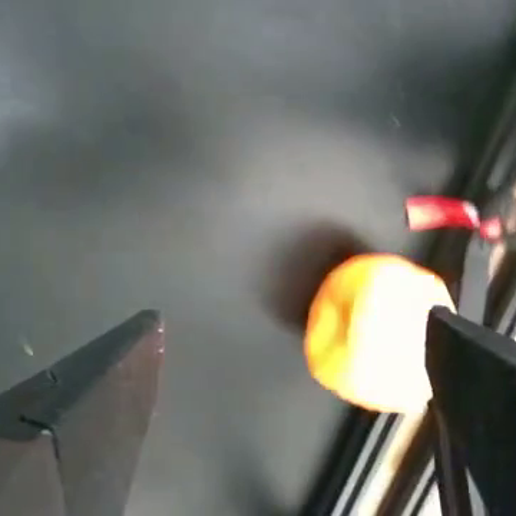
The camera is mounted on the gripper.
**Question:** Splitting the picture with one vertical line so the orange near (369, 349) and the red tag near (450, 215) land on different sides, which side gets the red tag near (450, 215): left or right?
**Answer:** right

**Question:** If the image were flipped left-to-right, on which side of the orange near (369, 349) would the red tag near (450, 215) be, left or right?
**Answer:** left

**Question:** Ranking the objects by how close they appear to the image's bottom edge, closest first, does the red tag near (450, 215) rank above the orange near (369, 349)?
**Answer:** no

